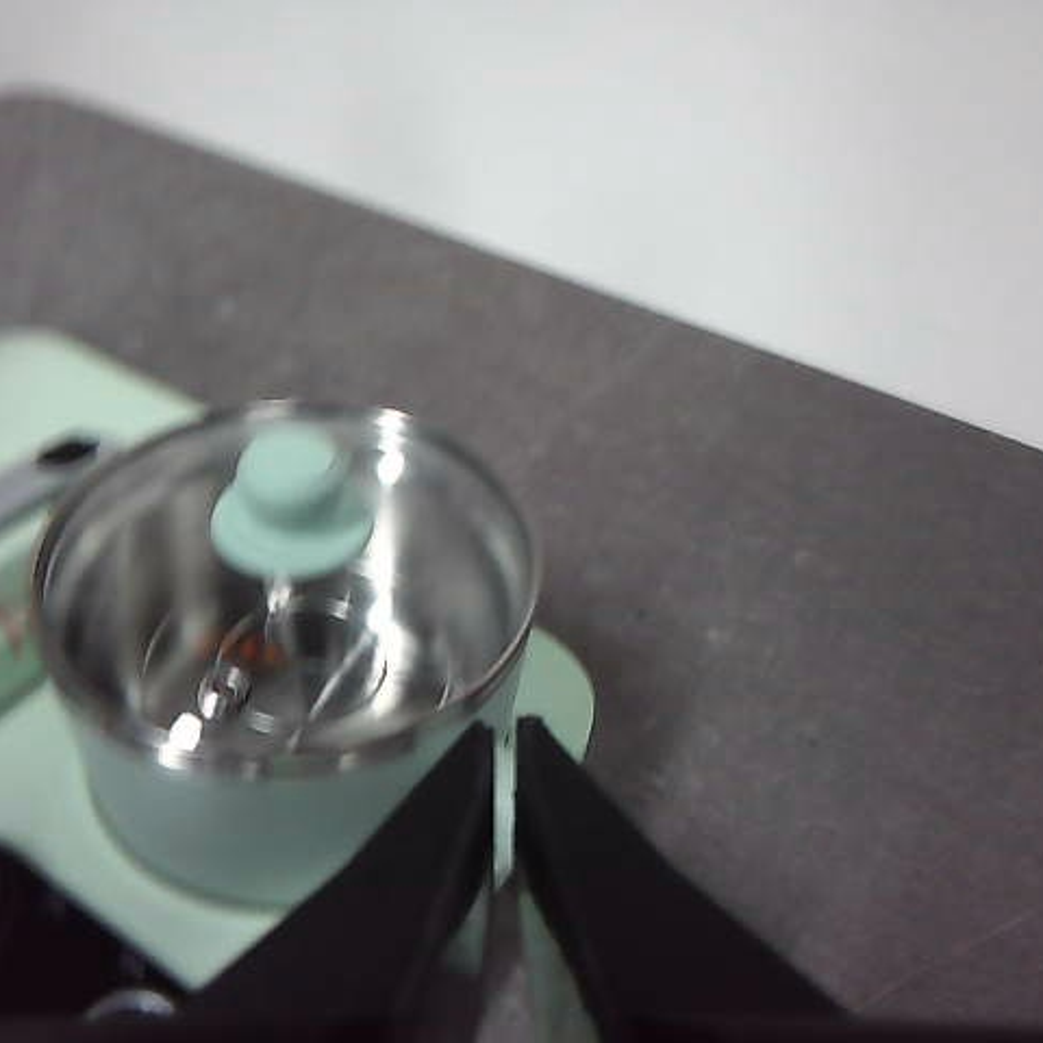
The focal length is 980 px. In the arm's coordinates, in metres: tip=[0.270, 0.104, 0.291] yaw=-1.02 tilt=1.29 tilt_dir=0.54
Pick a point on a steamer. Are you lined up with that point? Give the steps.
Steamer: at (287, 631)
Going straight down, the gripper lands: below the picture
Error right in the picture ≈ -0.067 m
Error up in the picture ≈ 0.174 m
Picture right, in the arm's axes = (cos(yaw), sin(yaw)) = (cos(-1.02), sin(-1.02)) = (0.523, -0.852)
Picture up, in the arm's axes = (-sin(yaw), cos(yaw)) = (0.852, 0.523)
Move = error right × picture right + error up × picture up = -0.067 × (0.523, -0.852) + 0.174 × (0.852, 0.523) = (0.113, 0.148) m
Target = tip + move = (0.270, 0.104) + (0.113, 0.148) = (0.383, 0.252) m
Distance to move = √(0.113² + 0.148²) = 0.186 m
Lined up (within 0.02 m)? 0.186 ≥ 0.02, so no
